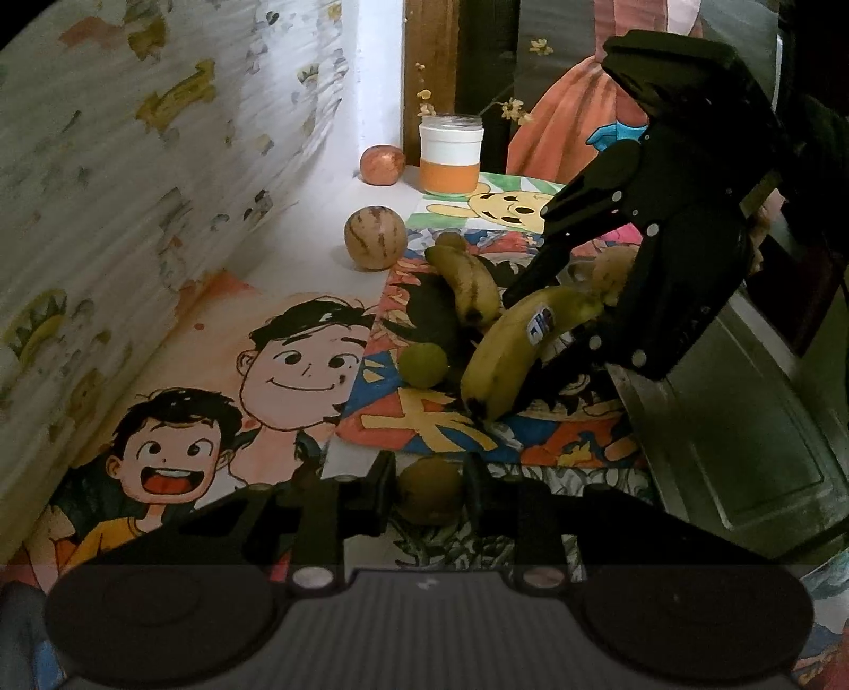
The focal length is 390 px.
Prompt: Treated as a south-up map, would the striped round melon at (375, 233) lie to the north of the small brown-green round fruit at (423, 365)?
Response: no

Prompt: If a lidar swept both from the same distance, which of the striped round melon at (375, 233) or the small brown-green round fruit at (423, 365) would it hit with more beams?
Response: the striped round melon

Prompt: A snug case is made for the striped round melon at (375, 233) and another for the small brown-green round fruit at (423, 365). Which case should the gripper reach for to store the small brown-green round fruit at (423, 365), the bigger box or the smaller box?
Response: the smaller box

Prompt: Viewed upside down, would the striped round melon at (375, 233) look lower in the photo than the small brown-green round fruit at (423, 365)?
Response: yes

